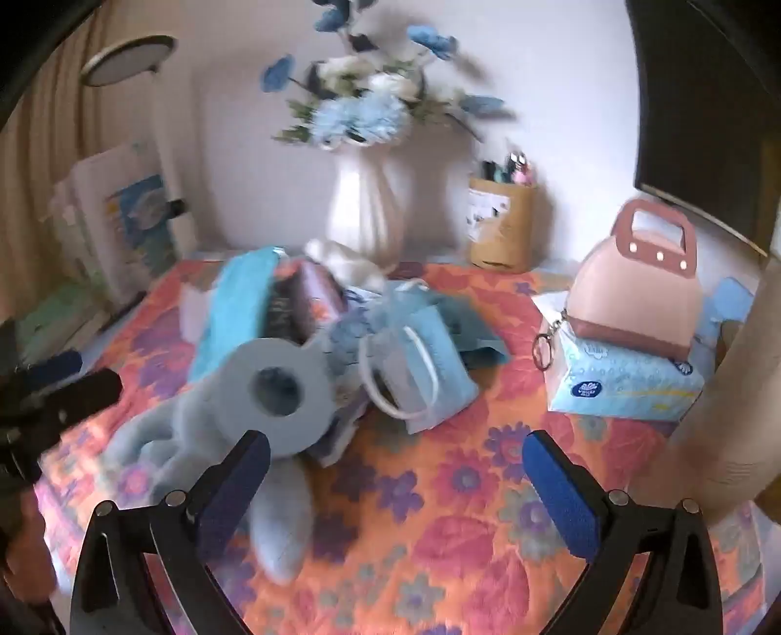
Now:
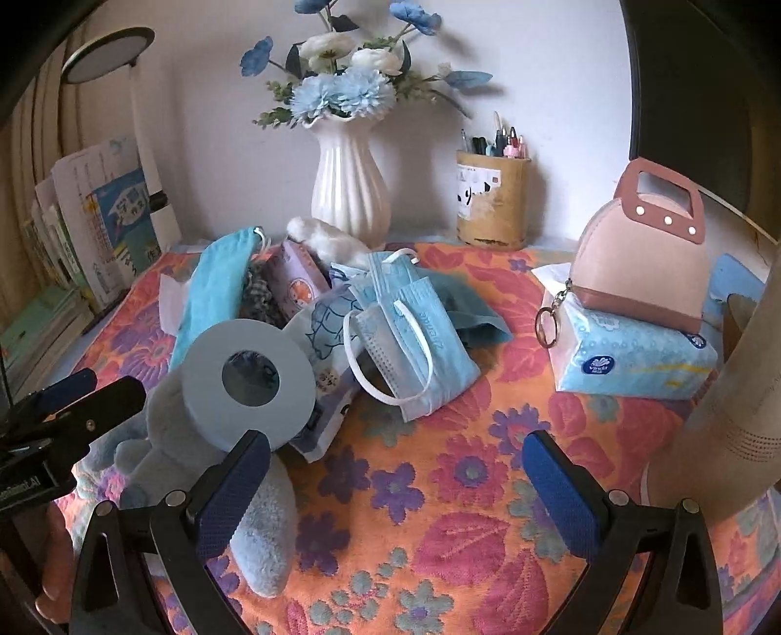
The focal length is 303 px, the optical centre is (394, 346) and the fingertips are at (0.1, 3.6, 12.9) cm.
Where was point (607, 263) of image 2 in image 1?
[600, 296]
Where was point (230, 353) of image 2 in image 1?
[259, 368]
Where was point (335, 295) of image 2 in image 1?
[351, 318]
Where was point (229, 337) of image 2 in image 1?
[258, 354]
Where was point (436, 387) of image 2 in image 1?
[439, 404]
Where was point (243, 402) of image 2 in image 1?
[270, 412]
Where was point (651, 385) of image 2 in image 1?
[638, 408]
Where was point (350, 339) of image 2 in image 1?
[365, 359]
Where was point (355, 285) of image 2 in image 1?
[369, 310]
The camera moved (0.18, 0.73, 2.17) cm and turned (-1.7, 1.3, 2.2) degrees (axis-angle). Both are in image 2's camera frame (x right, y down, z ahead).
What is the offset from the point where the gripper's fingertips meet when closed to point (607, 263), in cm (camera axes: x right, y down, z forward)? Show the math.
Match in image 1: (600, 296)
Lens distortion: too large to triangulate
Estimated depth: about 14.5 cm
Right of the camera: about 13.0 cm
Down from the camera: about -5.1 cm
Offset = (right, down, depth) - fingertips = (13.0, -5.1, 14.5) - (0.1, 3.6, 12.9) = (12.9, -8.7, 1.6) cm
Between the fingers? no
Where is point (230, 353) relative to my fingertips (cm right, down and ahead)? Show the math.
Match in image 1: (259, 368)
Lens distortion: too large to triangulate
Estimated depth: about 13.0 cm
Right of the camera: about -7.9 cm
Down from the camera: about 0.3 cm
Offset = (right, down, depth) - fingertips = (-7.9, 0.3, 13.0) - (0.1, 3.6, 12.9) = (-8.0, -3.3, 0.1) cm
Between the fingers? no
